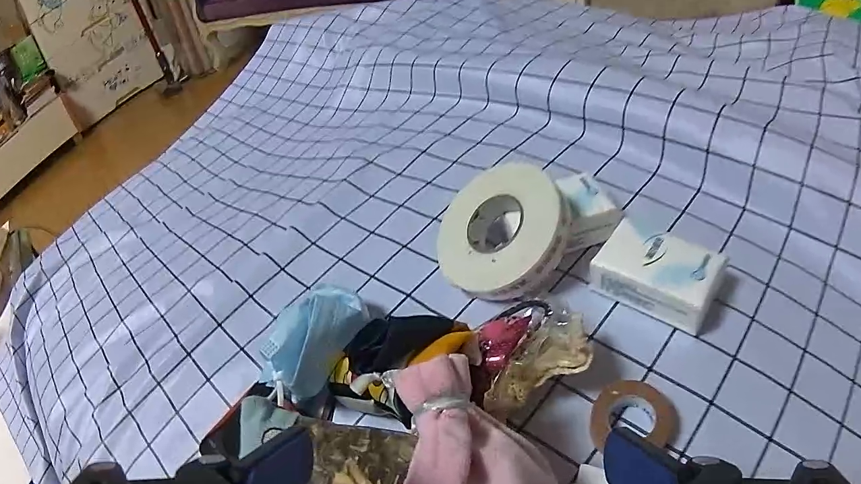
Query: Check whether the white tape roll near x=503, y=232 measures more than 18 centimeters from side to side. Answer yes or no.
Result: no
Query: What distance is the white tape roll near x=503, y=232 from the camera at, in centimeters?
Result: approximately 32.3 centimeters
